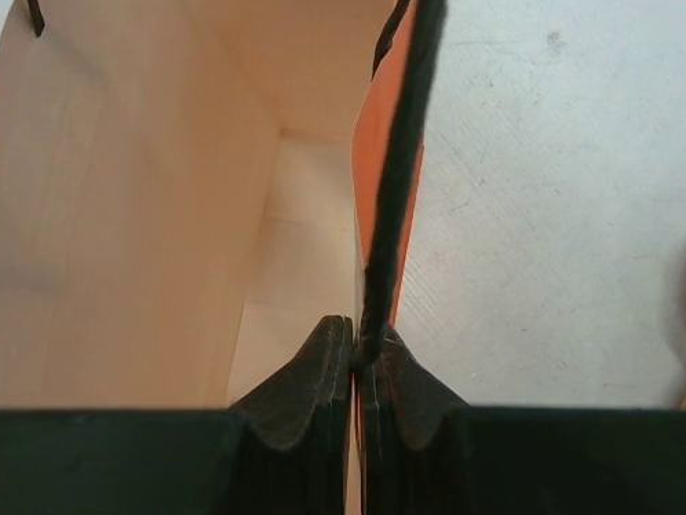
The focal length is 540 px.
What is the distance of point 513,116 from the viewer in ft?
1.380

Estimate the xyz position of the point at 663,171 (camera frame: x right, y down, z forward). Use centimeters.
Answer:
(25.2, -6.8, 41.4)

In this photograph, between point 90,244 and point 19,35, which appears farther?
point 90,244

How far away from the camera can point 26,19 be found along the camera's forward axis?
0.510 feet

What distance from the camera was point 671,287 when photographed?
0.403 meters

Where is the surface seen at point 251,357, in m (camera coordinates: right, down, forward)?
(-0.066, 0.073, 0.400)

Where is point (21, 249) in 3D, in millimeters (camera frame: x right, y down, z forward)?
(-101, -2, 172)

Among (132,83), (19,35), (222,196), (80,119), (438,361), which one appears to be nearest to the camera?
(19,35)

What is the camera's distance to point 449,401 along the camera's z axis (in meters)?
0.088

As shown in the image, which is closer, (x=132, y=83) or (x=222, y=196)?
(x=132, y=83)

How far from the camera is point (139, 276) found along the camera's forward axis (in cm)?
24.7

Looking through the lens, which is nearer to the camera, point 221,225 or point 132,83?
point 132,83

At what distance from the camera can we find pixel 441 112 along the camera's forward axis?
422 millimetres

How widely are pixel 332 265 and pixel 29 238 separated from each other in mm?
250

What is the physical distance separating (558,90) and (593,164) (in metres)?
0.066

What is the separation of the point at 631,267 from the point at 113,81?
1.228 feet

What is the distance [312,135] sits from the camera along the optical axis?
0.412 m

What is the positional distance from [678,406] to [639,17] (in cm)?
31.0

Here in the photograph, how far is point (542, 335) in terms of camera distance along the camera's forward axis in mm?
400

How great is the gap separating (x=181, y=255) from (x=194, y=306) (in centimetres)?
4.0

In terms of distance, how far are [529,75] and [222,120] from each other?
0.258 metres

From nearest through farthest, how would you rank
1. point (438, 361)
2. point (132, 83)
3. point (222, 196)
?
point (132, 83), point (222, 196), point (438, 361)

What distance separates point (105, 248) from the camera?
217mm
